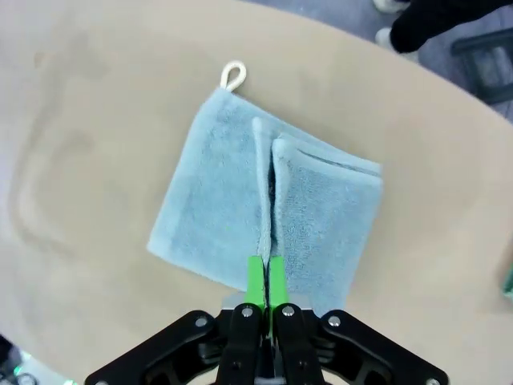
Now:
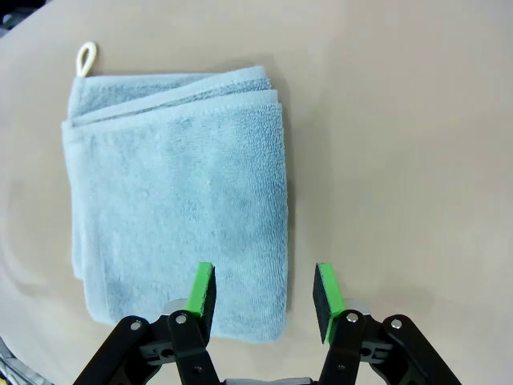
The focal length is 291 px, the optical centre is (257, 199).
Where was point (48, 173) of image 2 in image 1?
[143, 149]
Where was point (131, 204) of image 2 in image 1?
[232, 207]
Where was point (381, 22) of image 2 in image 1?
[431, 156]
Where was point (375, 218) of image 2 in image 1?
[388, 260]
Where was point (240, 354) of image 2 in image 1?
hidden
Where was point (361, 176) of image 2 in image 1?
[390, 235]
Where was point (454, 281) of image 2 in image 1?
[415, 308]
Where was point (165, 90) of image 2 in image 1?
[298, 140]
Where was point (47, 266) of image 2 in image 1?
[88, 228]
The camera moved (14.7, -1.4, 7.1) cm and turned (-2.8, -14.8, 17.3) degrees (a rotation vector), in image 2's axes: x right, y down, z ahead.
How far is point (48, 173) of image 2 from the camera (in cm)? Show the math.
In image 1: (143, 149)
Lens distortion: too large to triangulate
Depth by eye ≈ 22.8 cm
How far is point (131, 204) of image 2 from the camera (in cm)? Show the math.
In image 1: (232, 207)
Lens distortion: too large to triangulate
Depth by eye ≈ 21.0 cm
